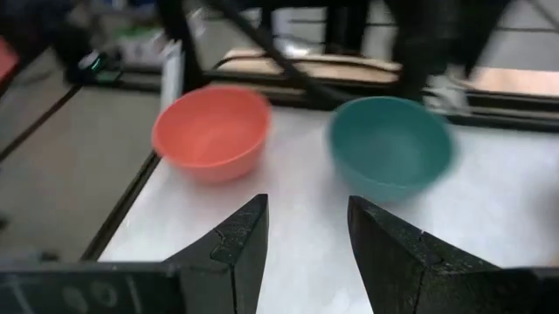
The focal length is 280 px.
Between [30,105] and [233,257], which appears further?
[30,105]

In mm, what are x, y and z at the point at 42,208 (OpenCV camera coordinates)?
(-1153, 239, 1338)

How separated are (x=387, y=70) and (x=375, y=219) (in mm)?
504

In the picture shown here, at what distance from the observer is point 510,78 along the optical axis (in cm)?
49.8

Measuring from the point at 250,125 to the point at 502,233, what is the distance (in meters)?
0.347

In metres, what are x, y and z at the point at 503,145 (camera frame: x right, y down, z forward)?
(0.327, -0.021, 0.416)

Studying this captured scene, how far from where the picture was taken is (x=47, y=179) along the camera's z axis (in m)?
1.472

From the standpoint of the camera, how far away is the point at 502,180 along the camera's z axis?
1.230 ft

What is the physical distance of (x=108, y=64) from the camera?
1.919 feet

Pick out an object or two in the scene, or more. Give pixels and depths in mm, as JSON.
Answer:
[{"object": "teal bowl", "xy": [389, 143], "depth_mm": 399}, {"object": "red bowl", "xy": [210, 131], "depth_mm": 435}]

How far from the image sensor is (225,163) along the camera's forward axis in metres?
0.327

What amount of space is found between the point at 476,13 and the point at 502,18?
0.030m

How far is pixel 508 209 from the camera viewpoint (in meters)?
0.348

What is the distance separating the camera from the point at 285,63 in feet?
1.483

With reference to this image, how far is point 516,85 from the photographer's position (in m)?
0.486

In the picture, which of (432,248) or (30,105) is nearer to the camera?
(432,248)

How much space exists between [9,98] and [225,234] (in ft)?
9.558
